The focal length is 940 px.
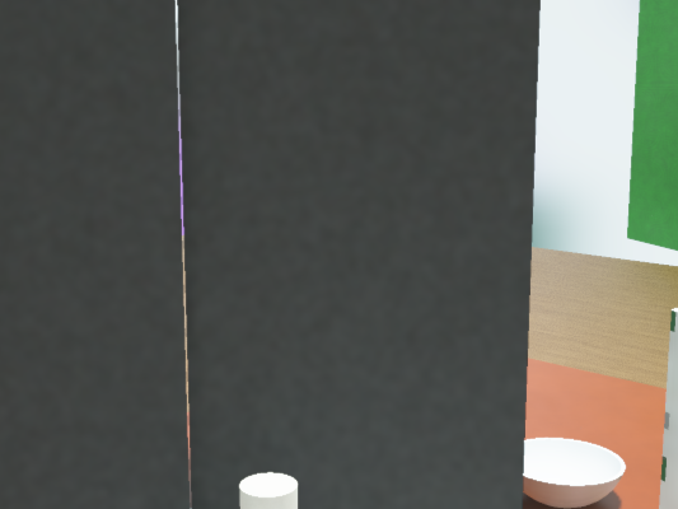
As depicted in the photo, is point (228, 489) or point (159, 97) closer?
point (159, 97)

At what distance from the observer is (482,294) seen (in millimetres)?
546

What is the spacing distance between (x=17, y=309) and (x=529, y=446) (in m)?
0.498

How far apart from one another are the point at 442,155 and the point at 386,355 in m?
0.118

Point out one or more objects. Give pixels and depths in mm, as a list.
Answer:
- bowl (569, 468): 830 mm

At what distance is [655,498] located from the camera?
2.618 ft

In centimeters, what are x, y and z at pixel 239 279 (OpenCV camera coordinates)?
(-5.5, 1.4, 52.4)

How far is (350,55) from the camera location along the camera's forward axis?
511 mm

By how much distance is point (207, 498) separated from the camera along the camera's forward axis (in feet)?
1.785

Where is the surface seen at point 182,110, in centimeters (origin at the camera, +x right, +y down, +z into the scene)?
(-8.4, -7.7, 50.3)

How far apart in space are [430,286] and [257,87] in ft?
0.489

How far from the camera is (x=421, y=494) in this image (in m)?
0.563

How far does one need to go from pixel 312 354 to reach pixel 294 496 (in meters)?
0.086

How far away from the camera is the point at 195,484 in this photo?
0.542 meters

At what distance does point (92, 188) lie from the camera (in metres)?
0.496

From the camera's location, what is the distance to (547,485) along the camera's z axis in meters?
0.752
